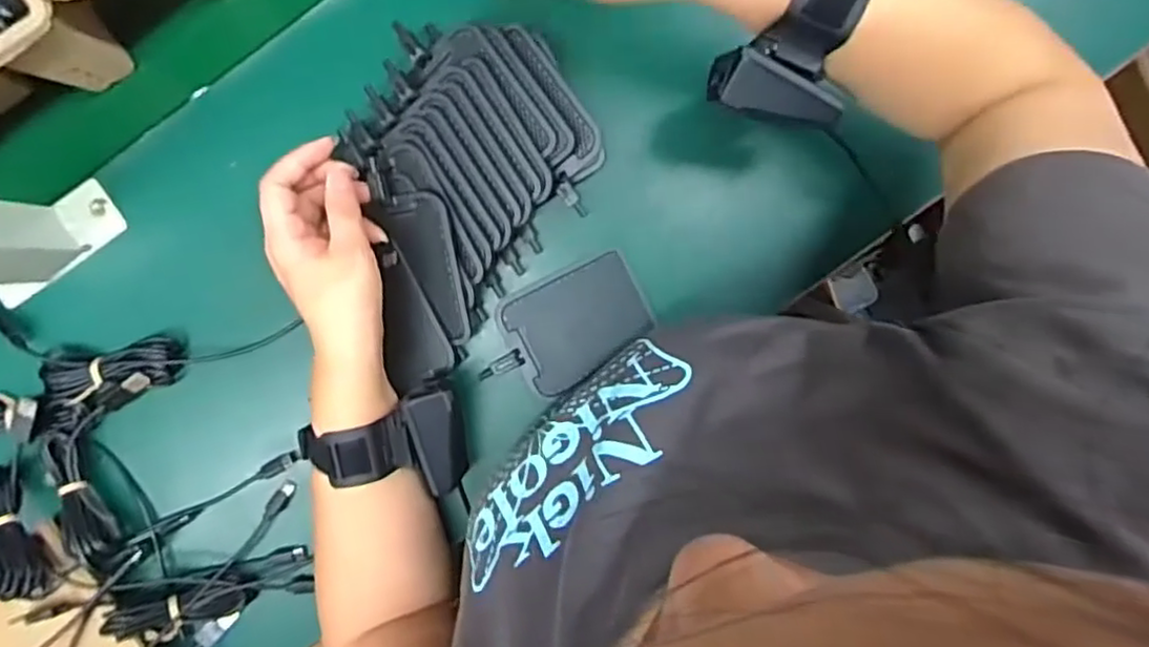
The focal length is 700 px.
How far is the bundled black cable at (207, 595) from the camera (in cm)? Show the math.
Opposite edges: (100, 630), (312, 580)
True span ≈ 15.1 cm
Apparent span = sqrt((312 - 100)^2 + (630 - 580)^2) = 218 px
Distance = focal length * true span / apparent span = 700 * 15.1 / 218 = 48.5 cm
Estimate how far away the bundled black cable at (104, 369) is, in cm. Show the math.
Opposite edges: (41, 382), (187, 356)
True span ≈ 10.0 cm
Apparent span = sqrt((187 - 41)^2 + (382 - 356)^2) = 148 px
Distance = focal length * true span / apparent span = 700 * 10.0 / 148 = 47.3 cm
